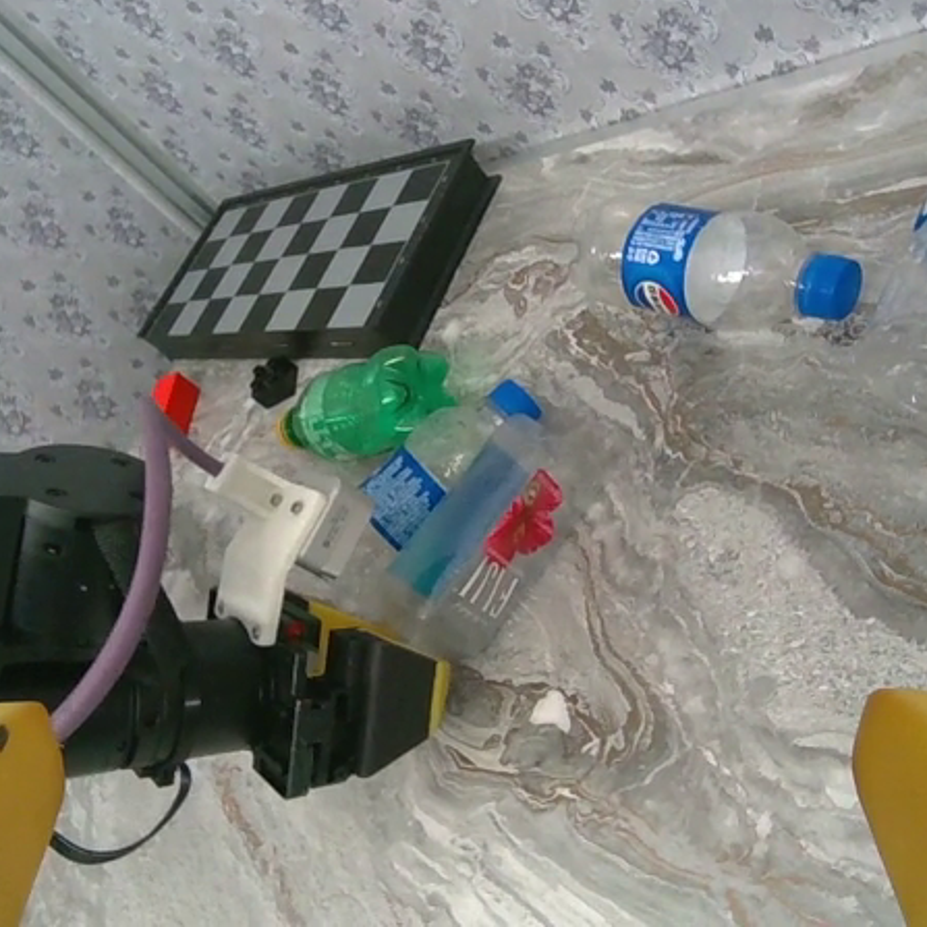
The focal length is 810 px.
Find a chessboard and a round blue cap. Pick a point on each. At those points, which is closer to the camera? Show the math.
Chessboard: at (332, 264), depth ≈ 64.8 cm
Round blue cap: at (830, 278), depth ≈ 37.3 cm
Comparison: 37.3 < 64.8
Closer to the camera: round blue cap
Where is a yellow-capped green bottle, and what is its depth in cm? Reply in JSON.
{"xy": [355, 409], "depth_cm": 49.2}
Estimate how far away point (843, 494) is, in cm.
35.4
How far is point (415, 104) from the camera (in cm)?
68.2
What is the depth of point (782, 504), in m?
0.367
